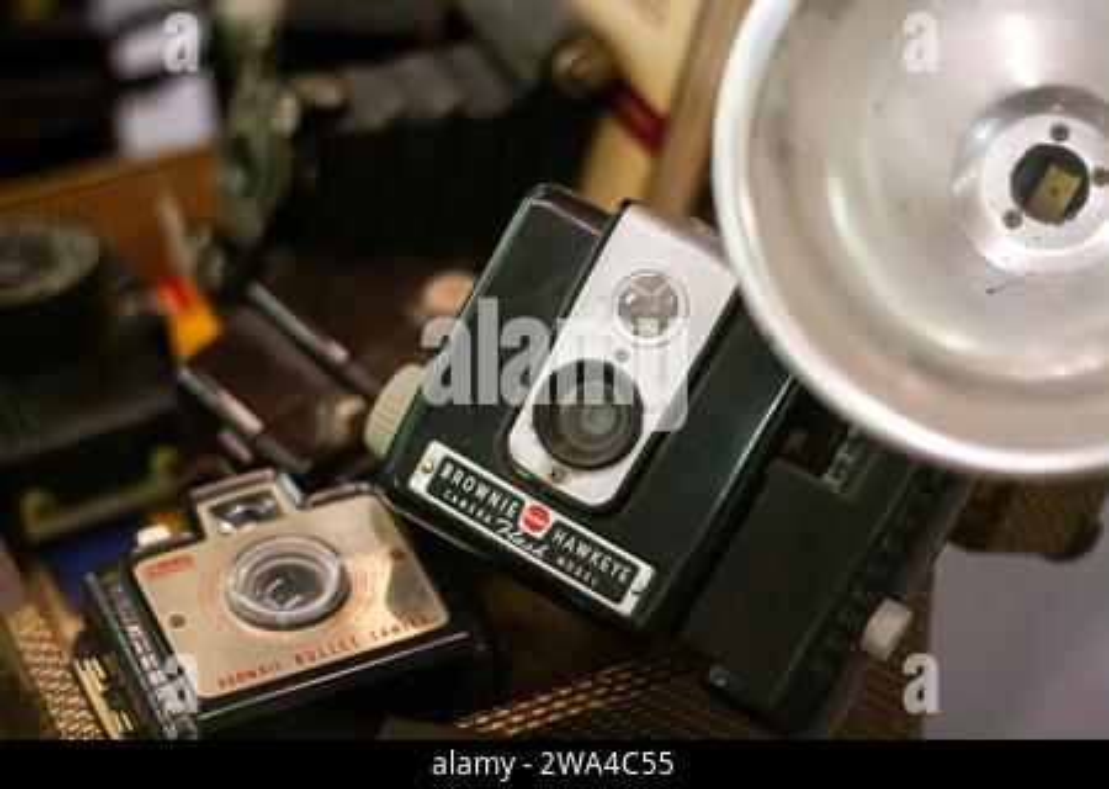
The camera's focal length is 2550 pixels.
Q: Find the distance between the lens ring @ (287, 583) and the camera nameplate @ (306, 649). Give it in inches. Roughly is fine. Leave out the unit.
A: 1
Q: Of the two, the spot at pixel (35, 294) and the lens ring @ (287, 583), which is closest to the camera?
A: lens ring @ (287, 583)
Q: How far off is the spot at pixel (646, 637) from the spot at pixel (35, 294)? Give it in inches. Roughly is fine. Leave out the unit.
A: 10
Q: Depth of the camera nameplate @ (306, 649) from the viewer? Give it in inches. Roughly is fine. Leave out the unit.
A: 26
